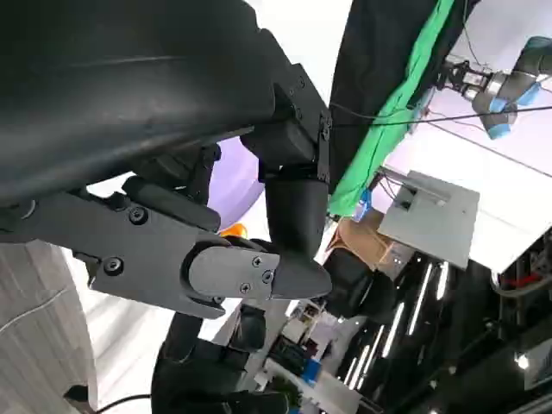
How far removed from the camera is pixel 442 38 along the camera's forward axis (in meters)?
0.94

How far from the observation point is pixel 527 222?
2028 mm

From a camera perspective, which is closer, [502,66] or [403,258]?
[502,66]

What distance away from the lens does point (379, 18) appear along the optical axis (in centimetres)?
72.1

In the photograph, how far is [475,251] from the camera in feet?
7.46

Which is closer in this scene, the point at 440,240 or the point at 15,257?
the point at 15,257

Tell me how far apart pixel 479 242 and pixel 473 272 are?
9.242 ft

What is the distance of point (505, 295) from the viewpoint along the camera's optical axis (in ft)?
12.73

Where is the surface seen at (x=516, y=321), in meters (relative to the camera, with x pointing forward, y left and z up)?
(3.697, -2.594, -1.250)

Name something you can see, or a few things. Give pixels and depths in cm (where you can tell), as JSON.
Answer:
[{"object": "bread", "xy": [231, 229]}, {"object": "plate", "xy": [237, 185], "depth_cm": 44.8}]

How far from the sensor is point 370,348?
602.8 cm

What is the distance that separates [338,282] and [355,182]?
143.3cm

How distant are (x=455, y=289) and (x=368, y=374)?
2.39 m

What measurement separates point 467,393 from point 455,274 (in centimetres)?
168.5

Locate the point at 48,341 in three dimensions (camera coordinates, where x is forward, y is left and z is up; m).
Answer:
(1.421, 0.982, -0.565)

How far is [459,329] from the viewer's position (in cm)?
436.2

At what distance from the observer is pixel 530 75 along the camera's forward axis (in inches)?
38.95

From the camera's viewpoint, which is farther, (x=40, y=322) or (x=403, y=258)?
(x=403, y=258)
